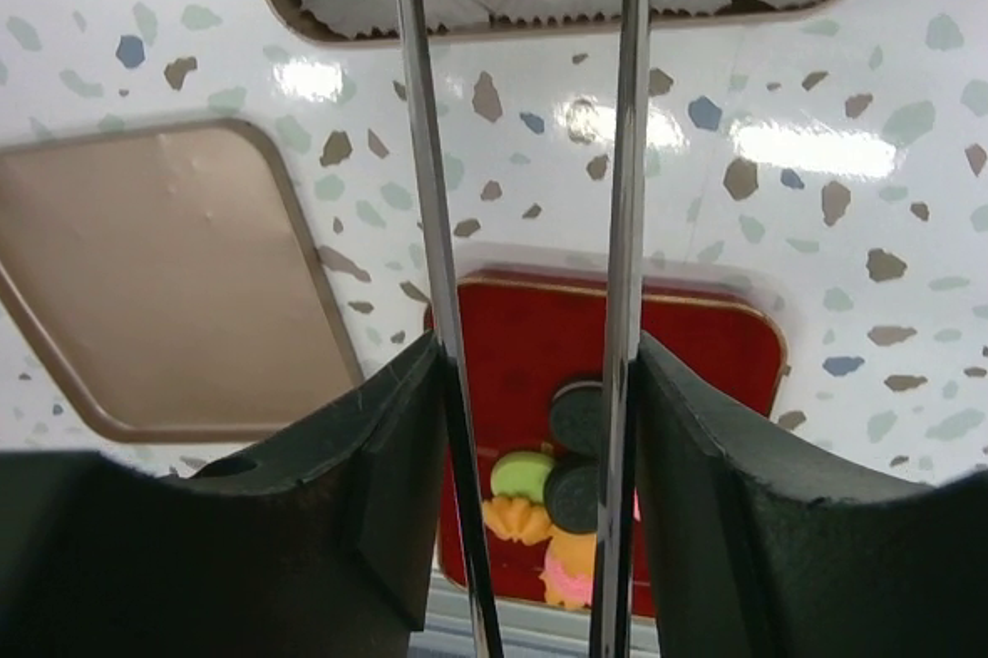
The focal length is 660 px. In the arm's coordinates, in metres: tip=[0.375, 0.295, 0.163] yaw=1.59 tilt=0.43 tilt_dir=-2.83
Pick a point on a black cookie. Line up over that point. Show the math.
Black cookie: pixel (573, 481)
Going straight down, the gripper lands at: (587, 154)
Gap right in the image ≈ -0.001 m
Gap up in the image ≈ -0.178 m
Image right, in the arm's axes = (cos(yaw), sin(yaw)) = (cos(1.59), sin(1.59)) = (-0.019, 1.000)
Image up, in the arm's axes = (-sin(yaw), cos(yaw)) = (-1.000, -0.019)
Move = gap right × image right + gap up × image up = -0.001 × (-0.019, 1.000) + (-0.178) × (-1.000, -0.019) = (0.178, 0.002) m
Target = tip + move = (0.375, 0.295) + (0.178, 0.002) = (0.553, 0.297) m
Length of the move = √(0.178² + 0.002²) = 0.178 m
Lined up before the move (within 0.02 m)? 0.178 ≥ 0.02, so no
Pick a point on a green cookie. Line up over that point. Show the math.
Green cookie: pixel (521, 472)
Going straight down, the gripper lands at: (587, 154)
Gap right in the image ≈ -0.032 m
Gap up in the image ≈ -0.184 m
Image right, in the arm's axes = (cos(yaw), sin(yaw)) = (cos(1.59), sin(1.59)) = (-0.019, 1.000)
Image up, in the arm's axes = (-sin(yaw), cos(yaw)) = (-1.000, -0.019)
Move = gap right × image right + gap up × image up = -0.032 × (-0.019, 1.000) + (-0.184) × (-1.000, -0.019) = (0.185, -0.029) m
Target = tip + move = (0.375, 0.295) + (0.185, -0.029) = (0.560, 0.266) m
Length of the move = √(0.185² + (-0.029)²) = 0.187 m
Lined up before the move (within 0.02 m)? 0.187 ≥ 0.02, so no
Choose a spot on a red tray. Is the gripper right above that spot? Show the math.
Red tray: pixel (533, 327)
Going straight down, the gripper lands at: (587, 154)
Gap right in the image ≈ -0.025 m
Gap up in the image ≈ -0.090 m
Image right, in the arm's axes = (cos(yaw), sin(yaw)) = (cos(1.59), sin(1.59)) = (-0.019, 1.000)
Image up, in the arm's axes = (-sin(yaw), cos(yaw)) = (-1.000, -0.019)
Move = gap right × image right + gap up × image up = -0.025 × (-0.019, 1.000) + (-0.090) × (-1.000, -0.019) = (0.090, -0.023) m
Target = tip + move = (0.375, 0.295) + (0.090, -0.023) = (0.465, 0.272) m
Length of the move = √(0.090² + (-0.023)²) = 0.093 m
Lined up (within 0.02 m)? 0.093 ≥ 0.02, so no
